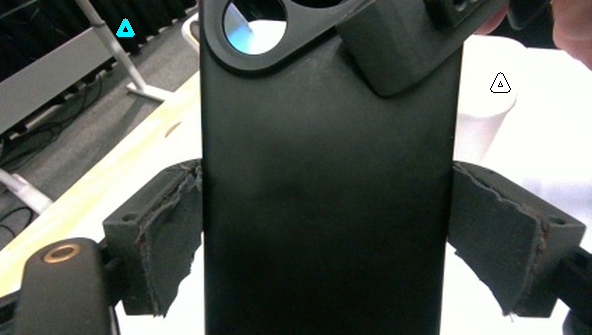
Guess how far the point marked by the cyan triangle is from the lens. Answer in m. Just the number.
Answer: 2.020
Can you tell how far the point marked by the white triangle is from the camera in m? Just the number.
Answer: 0.210
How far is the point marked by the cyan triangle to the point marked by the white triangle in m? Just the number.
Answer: 2.394
